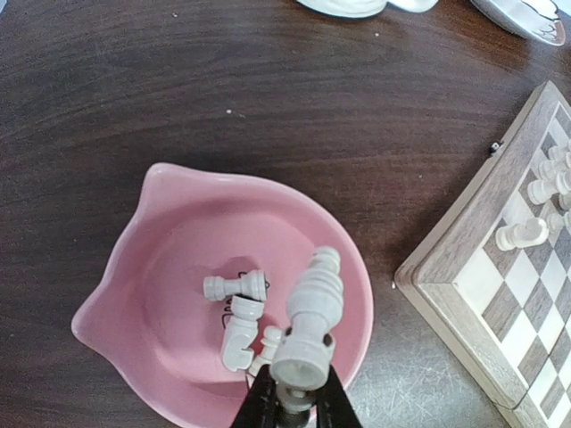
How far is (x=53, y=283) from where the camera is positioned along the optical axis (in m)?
0.148

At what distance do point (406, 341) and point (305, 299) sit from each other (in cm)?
12.5

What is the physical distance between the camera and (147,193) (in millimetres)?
114

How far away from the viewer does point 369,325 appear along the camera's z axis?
13.2 cm

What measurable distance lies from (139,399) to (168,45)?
24.5 cm

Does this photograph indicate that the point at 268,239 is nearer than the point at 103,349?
No

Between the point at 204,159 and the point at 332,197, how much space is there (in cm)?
8.2

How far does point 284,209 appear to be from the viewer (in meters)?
0.149

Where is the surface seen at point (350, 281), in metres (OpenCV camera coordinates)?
(0.027, 0.028, 0.139)

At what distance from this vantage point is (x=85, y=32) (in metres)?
0.180

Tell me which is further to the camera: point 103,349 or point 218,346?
point 218,346

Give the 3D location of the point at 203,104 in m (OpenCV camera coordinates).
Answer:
(-0.059, -0.078, 0.181)

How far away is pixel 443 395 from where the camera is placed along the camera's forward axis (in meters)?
0.170

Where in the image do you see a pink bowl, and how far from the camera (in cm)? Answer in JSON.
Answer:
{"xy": [169, 294], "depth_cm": 15.0}

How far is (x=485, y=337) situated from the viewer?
15.5 centimetres

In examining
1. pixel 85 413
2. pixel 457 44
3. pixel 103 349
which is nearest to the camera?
pixel 103 349

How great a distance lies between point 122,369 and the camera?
0.363 ft

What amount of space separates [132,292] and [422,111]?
0.228m
